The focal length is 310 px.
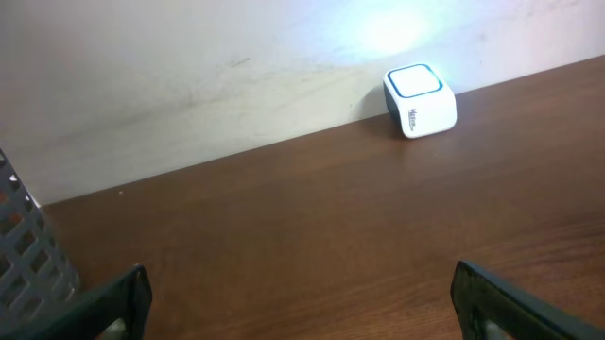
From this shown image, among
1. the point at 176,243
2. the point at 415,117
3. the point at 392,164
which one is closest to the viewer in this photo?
the point at 176,243

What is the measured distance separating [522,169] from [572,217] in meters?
0.094

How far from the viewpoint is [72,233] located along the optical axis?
1.735 ft

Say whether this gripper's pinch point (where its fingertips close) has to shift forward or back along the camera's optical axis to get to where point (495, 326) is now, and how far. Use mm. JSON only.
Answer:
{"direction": "back", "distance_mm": 17}

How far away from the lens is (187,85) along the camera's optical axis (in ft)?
1.901

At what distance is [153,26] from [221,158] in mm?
267

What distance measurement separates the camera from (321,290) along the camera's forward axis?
11.84 inches

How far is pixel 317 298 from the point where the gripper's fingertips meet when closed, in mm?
218

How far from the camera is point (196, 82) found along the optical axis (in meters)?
0.579

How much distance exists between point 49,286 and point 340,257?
0.288 m

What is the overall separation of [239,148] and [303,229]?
317mm

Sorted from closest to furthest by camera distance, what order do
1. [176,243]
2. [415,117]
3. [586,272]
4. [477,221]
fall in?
1. [586,272]
2. [477,221]
3. [176,243]
4. [415,117]

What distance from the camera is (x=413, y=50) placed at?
57.9 centimetres

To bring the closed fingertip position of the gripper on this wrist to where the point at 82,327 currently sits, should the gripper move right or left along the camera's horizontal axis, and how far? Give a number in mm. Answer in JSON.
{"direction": "left", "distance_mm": 47}

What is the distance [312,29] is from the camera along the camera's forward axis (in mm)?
549

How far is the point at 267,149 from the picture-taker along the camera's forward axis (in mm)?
626

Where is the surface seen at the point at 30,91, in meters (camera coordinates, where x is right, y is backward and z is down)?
(-0.504, -0.564, -0.148)

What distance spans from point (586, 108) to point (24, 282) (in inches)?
28.68

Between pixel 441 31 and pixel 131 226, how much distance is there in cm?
64.5

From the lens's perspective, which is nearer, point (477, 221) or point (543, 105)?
point (477, 221)

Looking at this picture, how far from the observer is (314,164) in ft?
1.714

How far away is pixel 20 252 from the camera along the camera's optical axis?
0.267m

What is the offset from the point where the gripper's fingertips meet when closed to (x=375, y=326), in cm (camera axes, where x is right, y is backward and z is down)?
(6.2, -16.1, 9.7)

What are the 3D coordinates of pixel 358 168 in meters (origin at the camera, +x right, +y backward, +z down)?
(0.087, -0.478, -0.004)

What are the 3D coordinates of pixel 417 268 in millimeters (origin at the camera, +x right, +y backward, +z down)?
(111, -295, 94)

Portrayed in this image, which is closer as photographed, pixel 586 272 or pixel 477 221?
pixel 586 272

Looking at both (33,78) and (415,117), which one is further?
(33,78)
